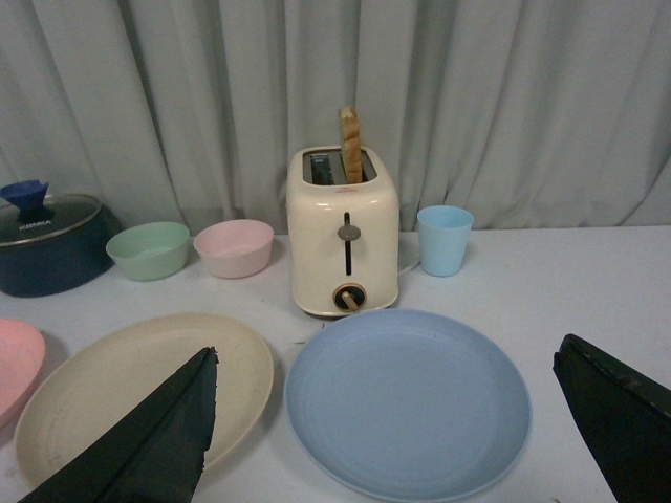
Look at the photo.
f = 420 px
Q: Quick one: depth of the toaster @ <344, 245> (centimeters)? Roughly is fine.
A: 47cm.
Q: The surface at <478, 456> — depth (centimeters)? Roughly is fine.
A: 35cm.
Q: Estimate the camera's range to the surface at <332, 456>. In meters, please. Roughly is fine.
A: 0.35m.
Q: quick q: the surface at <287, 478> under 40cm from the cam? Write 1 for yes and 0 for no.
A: 1
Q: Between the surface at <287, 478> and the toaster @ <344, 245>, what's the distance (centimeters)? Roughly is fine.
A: 24cm.
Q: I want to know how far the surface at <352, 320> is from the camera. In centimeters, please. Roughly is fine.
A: 48cm.
